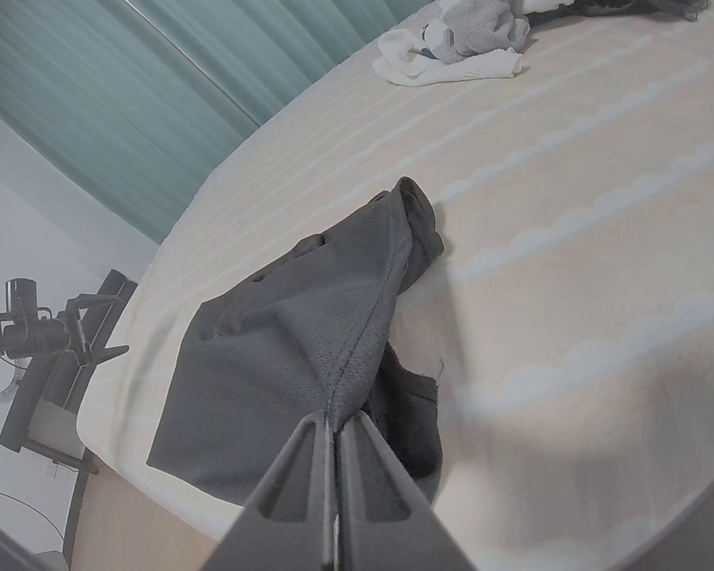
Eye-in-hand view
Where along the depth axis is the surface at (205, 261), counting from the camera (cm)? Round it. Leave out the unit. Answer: 50
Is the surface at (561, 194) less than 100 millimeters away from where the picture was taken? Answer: No.
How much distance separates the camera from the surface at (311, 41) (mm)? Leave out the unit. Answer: 1137
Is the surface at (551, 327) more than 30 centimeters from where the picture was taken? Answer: No.
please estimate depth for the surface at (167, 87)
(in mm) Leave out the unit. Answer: 1210
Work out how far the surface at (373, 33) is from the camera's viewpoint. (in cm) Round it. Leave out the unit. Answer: 111
